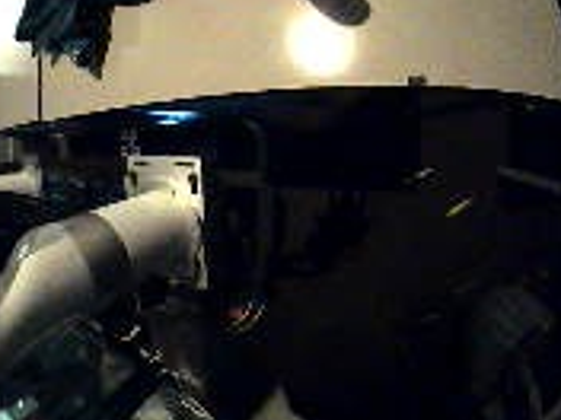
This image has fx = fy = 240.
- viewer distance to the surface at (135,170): 31.4 cm
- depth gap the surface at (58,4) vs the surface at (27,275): 5.5 cm
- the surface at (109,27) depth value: 21.5 cm
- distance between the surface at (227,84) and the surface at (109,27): 22.1 cm
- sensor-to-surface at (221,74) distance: 21.7 cm
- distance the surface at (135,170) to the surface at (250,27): 26.1 cm
